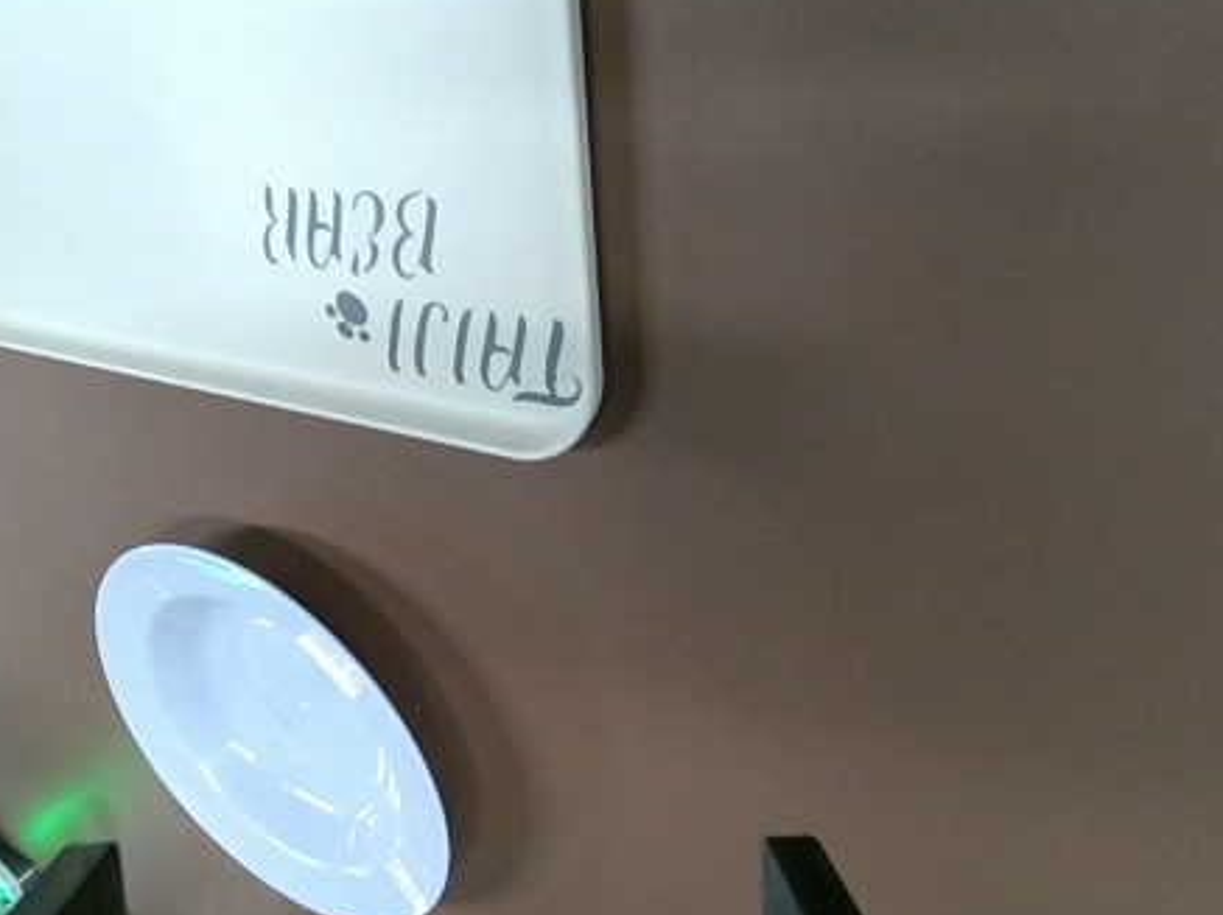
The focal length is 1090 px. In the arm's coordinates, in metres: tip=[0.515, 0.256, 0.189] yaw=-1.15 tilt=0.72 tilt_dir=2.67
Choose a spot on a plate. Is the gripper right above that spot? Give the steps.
Plate: at (267, 728)
Spot straight below the gripper: (861, 378)
Gap right in the image ≈ -0.260 m
Gap up in the image ≈ -0.265 m
Image right, in the arm's axes = (cos(yaw), sin(yaw)) = (cos(-1.15), sin(-1.15)) = (0.408, -0.913)
Image up, in the arm's axes = (-sin(yaw), cos(yaw)) = (0.913, 0.408)
Move = gap right × image right + gap up × image up = -0.260 × (0.408, -0.913) + (-0.265) × (0.913, 0.408) = (-0.348, 0.129) m
Goal = tip + move = (0.515, 0.256) + (-0.348, 0.129) = (0.167, 0.385) m
Distance to move = √((-0.348)² + 0.129²) = 0.371 m
Lined up (within 0.02 m)? 0.371 ≥ 0.02, so no
